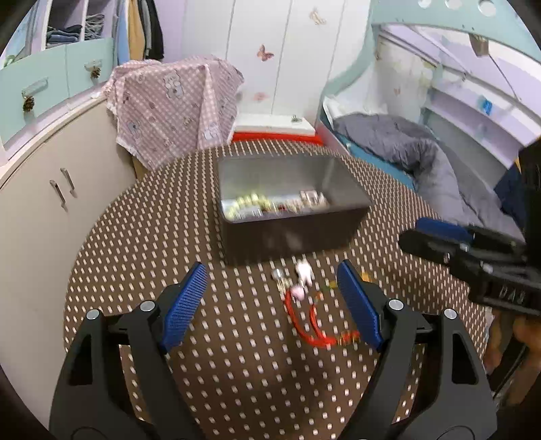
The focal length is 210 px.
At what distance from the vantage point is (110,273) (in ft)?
0.522

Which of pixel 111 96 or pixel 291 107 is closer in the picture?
pixel 111 96

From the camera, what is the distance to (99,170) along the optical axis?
24.85 inches

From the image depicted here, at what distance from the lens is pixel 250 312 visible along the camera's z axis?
16.1 cm

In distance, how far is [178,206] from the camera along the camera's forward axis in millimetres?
243

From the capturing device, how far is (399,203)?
31.1 cm

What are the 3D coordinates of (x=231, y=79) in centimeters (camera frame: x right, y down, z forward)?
(-24.2, -77.9, 107.0)

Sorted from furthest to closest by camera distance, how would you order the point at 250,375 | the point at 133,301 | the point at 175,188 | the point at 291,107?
the point at 291,107 > the point at 175,188 > the point at 133,301 > the point at 250,375

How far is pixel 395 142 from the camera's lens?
1.048m

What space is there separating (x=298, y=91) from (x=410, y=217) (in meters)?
1.463

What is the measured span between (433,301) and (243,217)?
0.237 metres

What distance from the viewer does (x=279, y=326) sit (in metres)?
0.155

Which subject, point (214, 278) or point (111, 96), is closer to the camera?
point (214, 278)

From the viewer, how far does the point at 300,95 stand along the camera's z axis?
1.449 m

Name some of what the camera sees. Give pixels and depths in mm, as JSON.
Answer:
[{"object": "dotted table", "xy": [135, 243], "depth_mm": 192}]

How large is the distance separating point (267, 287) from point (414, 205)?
11.93 inches

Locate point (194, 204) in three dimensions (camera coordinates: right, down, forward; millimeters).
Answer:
(-95, -6, 249)

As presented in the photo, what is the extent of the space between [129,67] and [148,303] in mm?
1084
